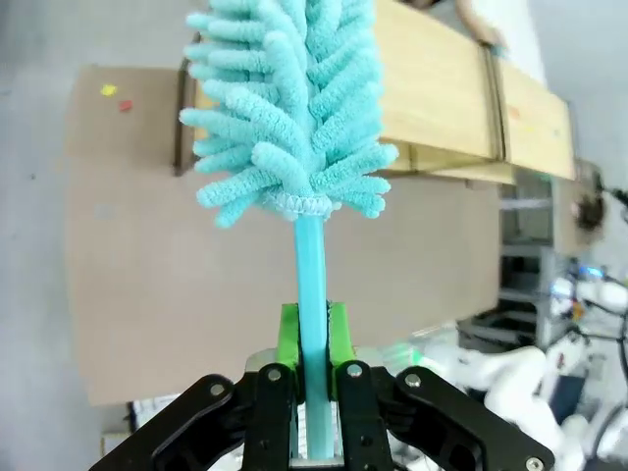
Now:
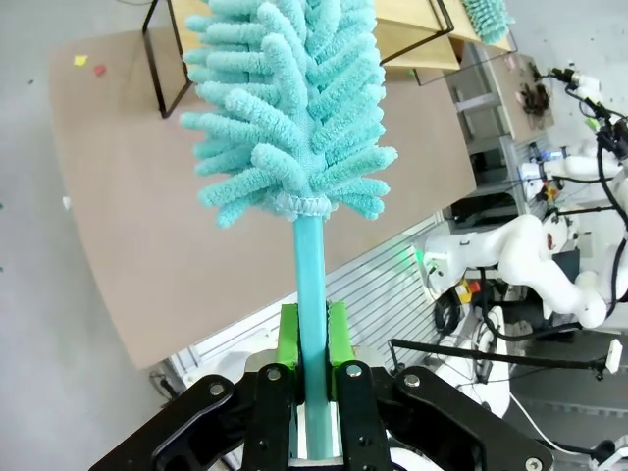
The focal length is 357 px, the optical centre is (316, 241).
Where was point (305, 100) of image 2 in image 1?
moved
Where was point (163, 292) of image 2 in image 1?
[132, 344]
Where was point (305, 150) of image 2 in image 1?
moved
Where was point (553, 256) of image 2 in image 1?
[558, 379]
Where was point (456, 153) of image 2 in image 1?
[486, 265]
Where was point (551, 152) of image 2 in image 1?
[591, 269]
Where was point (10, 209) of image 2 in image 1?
[40, 183]
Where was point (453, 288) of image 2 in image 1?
hidden
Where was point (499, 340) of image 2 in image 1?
hidden
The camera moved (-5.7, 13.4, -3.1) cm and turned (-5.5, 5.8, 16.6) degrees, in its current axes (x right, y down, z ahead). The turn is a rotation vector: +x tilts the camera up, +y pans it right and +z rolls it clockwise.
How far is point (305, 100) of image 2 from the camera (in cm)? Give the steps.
Match in image 1: it moved, so can't triangulate
Depth by eye: about 10.2 cm
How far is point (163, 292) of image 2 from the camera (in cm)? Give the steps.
Match in image 1: (132, 344)
Lens distortion: too large to triangulate
Depth by eye: about 57.2 cm
